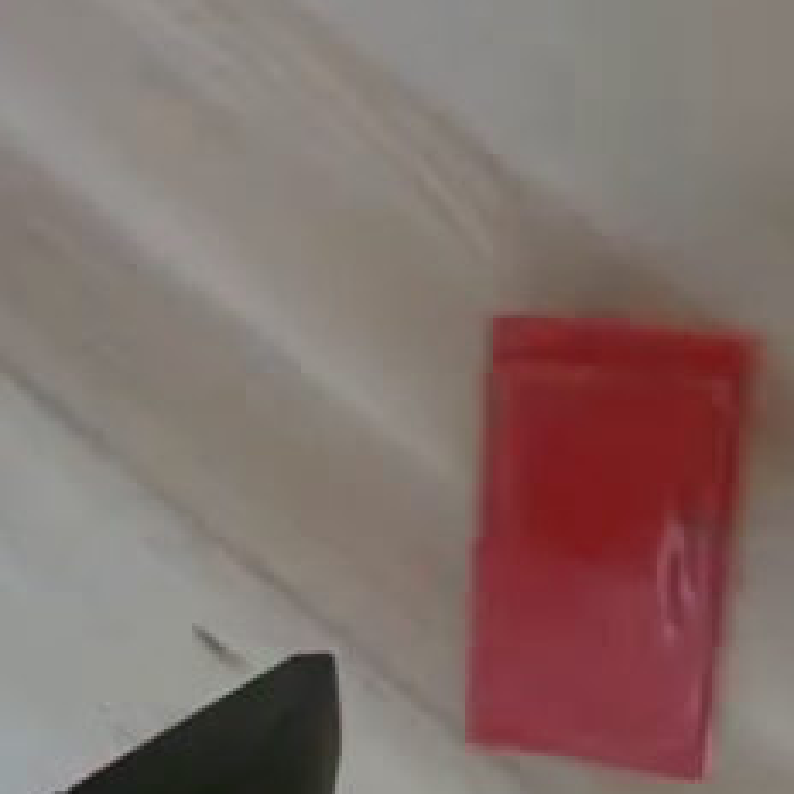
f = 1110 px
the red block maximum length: 0.061 m
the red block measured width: 0.033 m
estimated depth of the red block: 0.143 m
